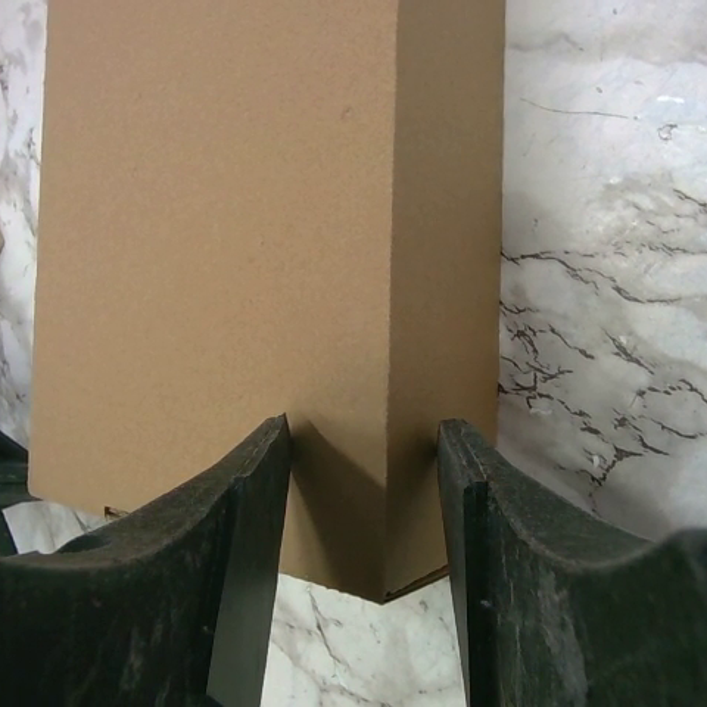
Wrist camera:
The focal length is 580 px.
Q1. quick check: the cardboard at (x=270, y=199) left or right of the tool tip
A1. Left.

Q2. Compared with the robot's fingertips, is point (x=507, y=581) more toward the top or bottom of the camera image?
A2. Bottom.

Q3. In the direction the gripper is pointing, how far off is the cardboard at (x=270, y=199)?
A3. 5.4 cm.

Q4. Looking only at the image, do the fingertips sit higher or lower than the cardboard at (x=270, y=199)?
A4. Lower.

